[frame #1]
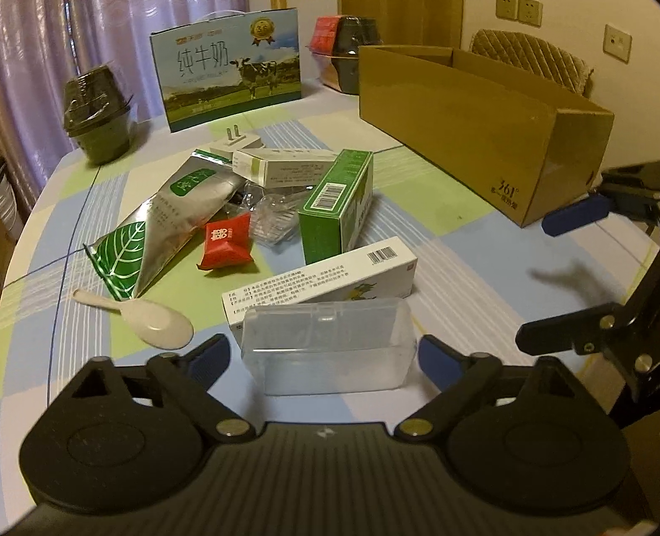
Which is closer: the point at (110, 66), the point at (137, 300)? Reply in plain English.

I'd say the point at (137, 300).

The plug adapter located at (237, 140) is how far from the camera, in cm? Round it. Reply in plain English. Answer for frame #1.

Around 36 cm.

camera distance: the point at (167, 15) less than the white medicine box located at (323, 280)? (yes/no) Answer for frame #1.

no

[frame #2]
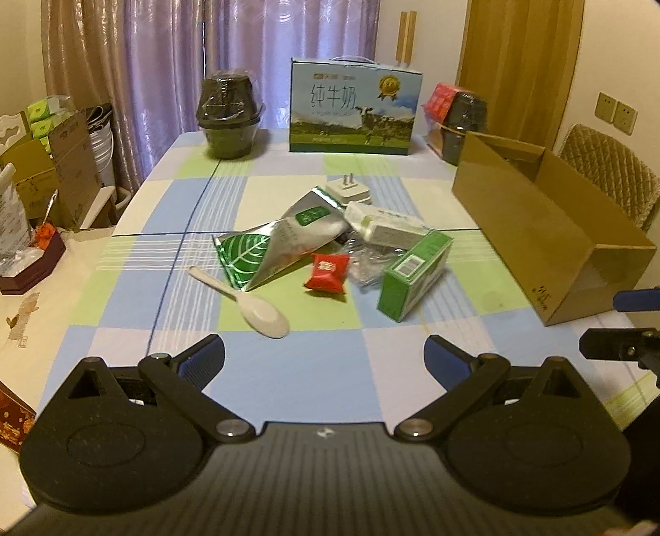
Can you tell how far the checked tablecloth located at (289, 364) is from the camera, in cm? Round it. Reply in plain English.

Roughly 28 cm from the viewpoint.

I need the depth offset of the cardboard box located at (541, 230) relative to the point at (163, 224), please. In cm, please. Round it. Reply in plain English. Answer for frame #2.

That's about -9 cm.

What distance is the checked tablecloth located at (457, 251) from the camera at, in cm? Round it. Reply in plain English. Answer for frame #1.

Estimated at 26 cm.

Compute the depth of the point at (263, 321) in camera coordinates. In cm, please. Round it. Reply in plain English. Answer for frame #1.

It's 14 cm away.

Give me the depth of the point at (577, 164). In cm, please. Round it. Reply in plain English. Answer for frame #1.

25 cm.

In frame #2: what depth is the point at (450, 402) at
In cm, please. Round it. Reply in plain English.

I'd say 7 cm.

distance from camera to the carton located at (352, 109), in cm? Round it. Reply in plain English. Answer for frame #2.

Its depth is about 58 cm.

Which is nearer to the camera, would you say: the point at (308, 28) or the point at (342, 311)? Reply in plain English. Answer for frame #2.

Going with the point at (342, 311).

